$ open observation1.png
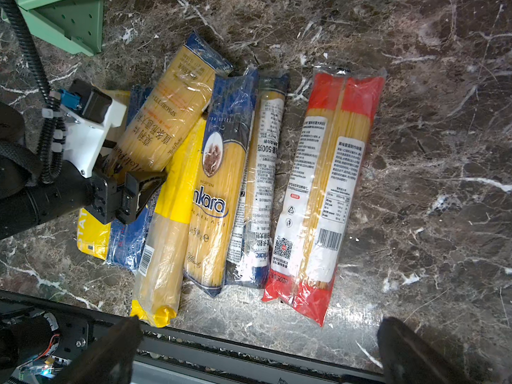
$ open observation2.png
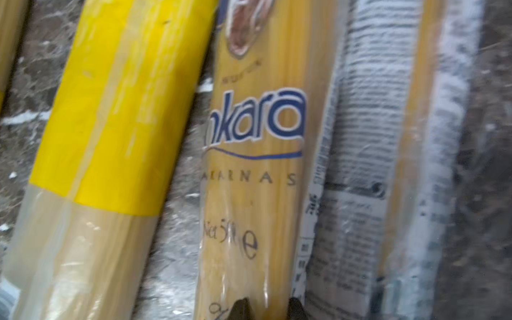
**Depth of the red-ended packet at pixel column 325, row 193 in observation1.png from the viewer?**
284 mm.

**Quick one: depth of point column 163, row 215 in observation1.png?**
348 mm.

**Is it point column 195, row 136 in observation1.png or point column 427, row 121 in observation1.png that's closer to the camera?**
Point column 427, row 121 in observation1.png.

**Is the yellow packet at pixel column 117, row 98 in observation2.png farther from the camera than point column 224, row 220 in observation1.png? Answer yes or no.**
No.

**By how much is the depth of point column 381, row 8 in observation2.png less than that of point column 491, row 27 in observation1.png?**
166 mm.

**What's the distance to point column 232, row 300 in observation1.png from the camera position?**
349 mm.

